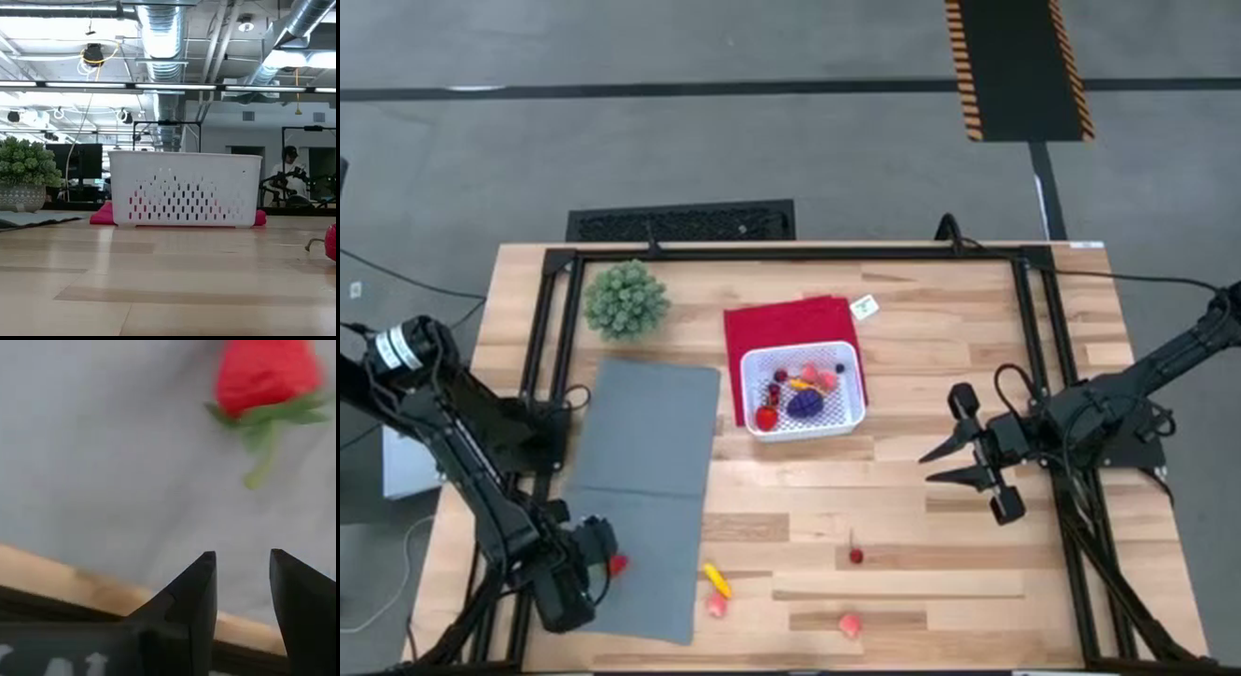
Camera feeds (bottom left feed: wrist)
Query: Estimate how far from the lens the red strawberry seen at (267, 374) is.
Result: ~9.2 centimetres.
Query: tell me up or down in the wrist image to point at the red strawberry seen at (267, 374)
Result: Up.
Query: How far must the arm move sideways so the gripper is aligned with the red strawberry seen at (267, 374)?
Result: Right 0.6 centimetres.
